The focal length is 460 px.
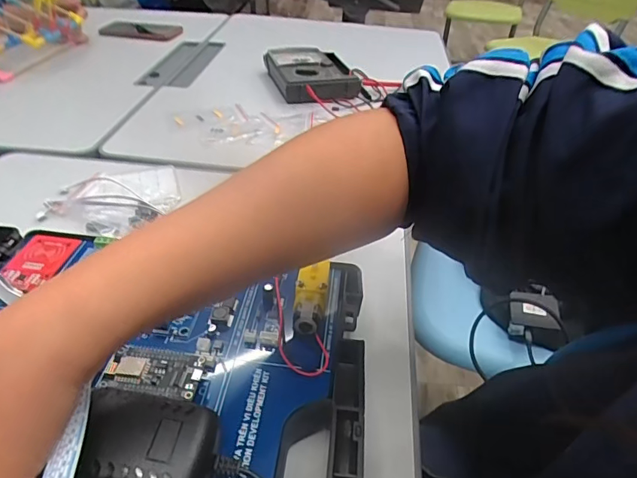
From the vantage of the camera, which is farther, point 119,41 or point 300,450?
point 119,41

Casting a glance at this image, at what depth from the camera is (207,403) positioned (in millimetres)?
283

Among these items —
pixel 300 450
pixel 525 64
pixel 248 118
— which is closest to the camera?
pixel 525 64

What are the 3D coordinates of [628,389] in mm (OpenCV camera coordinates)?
(137, 67, 202)

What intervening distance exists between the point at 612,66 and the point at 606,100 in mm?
16

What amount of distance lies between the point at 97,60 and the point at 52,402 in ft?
2.75

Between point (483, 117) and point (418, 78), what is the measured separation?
5.7 cm

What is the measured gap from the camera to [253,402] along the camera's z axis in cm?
28.4

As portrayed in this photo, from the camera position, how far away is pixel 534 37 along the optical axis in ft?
4.70

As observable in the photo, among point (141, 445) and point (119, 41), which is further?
point (119, 41)

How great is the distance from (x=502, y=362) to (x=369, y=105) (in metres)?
0.43

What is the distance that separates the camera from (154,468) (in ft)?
0.72

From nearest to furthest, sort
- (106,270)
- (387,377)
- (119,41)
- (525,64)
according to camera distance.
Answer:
(106,270) → (525,64) → (387,377) → (119,41)

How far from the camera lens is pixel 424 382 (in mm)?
1039

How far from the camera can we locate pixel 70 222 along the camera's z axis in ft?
1.51

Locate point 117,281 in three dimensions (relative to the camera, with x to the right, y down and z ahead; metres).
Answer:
(-0.081, 0.017, 0.184)

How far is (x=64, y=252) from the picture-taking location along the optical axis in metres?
0.37

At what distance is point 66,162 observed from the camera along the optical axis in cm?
55.0

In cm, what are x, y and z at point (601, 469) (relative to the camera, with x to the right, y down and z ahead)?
(12.6, 10.3, 20.4)

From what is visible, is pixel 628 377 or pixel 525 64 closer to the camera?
pixel 628 377

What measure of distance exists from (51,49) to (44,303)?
2.732ft

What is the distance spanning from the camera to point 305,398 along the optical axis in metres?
0.29
